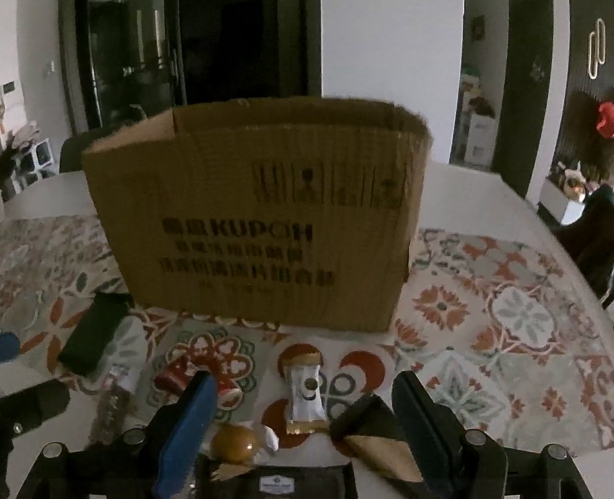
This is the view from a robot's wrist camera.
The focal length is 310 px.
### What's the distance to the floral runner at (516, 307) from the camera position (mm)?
246 mm.

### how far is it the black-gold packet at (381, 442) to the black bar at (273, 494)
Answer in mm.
Roughly 68 mm in a straight line.

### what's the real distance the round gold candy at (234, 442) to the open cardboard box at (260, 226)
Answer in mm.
Just about 126 mm.

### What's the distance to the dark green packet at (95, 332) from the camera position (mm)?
Approximately 219 mm.

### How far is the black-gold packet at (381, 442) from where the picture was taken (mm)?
Somewhere near 146 mm.

